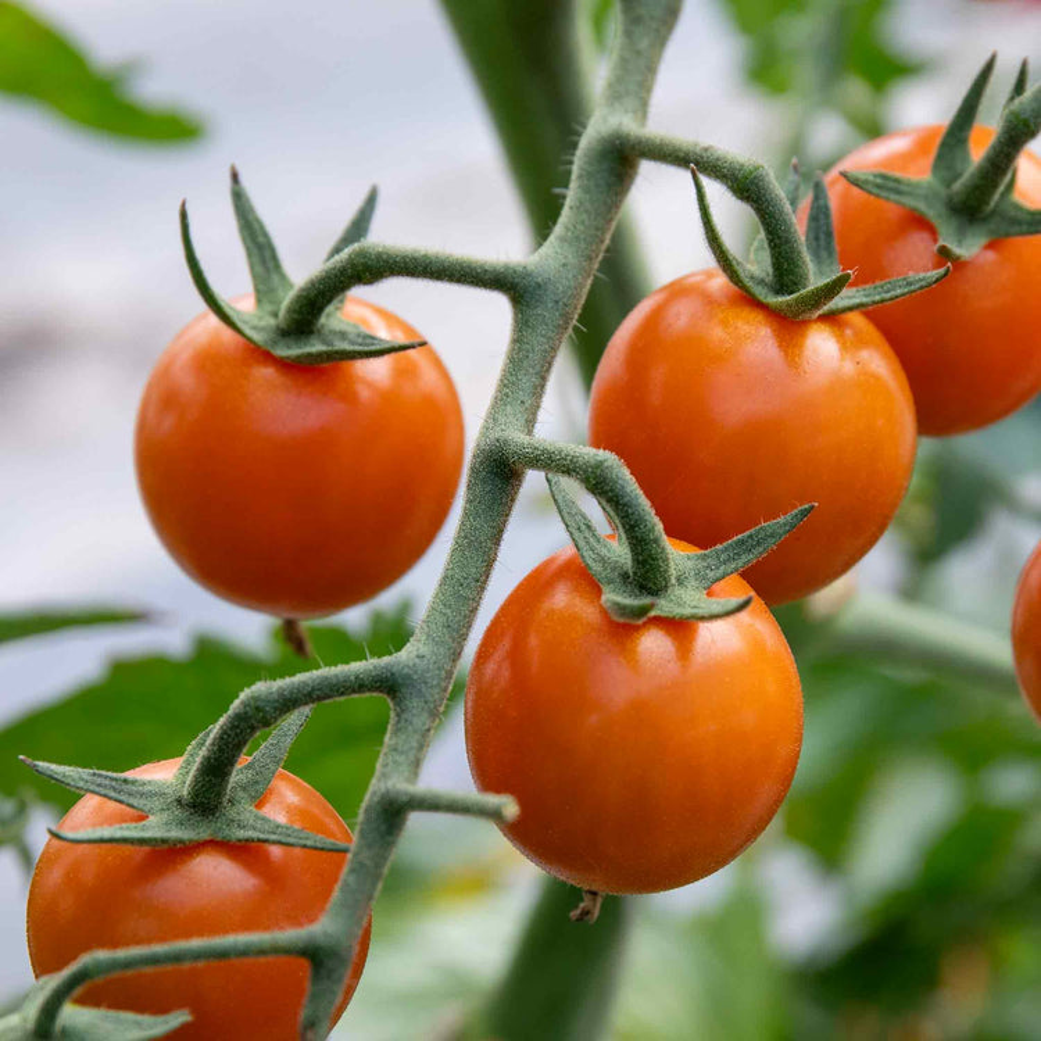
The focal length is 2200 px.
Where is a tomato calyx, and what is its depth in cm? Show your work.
Position in the image: (197, 811)
Edge pixels: (25, 764), (347, 844)
Size in pixels = √((347 - 25)² + (844 - 764)²) = 332 px
Physical size ≈ 2.8 cm
Depth = focal length · physical size / size in pixels = 2200 · 2.8 / 332 = 18.6 cm
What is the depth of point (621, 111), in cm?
20.7
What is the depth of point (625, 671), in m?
0.183
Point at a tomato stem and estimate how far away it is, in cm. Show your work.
Position in the image: (392, 267)
Edge pixels: (286, 297), (519, 261)
Size in pixels = √((519 - 286)² + (297 - 261)²) = 236 px
Physical size ≈ 2.1 cm
Depth = focal length · physical size / size in pixels = 2200 · 2.1 / 236 = 19.6 cm
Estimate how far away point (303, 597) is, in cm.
23.3
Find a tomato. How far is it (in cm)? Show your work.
Position in the image: (632, 730)
Edge pixels: (471, 669), (787, 789)
Size in pixels = √((787 - 471)² + (789 - 669)²) = 338 px
Physical size ≈ 2.8 cm
Depth = focal length · physical size / size in pixels = 2200 · 2.8 / 338 = 18.2 cm
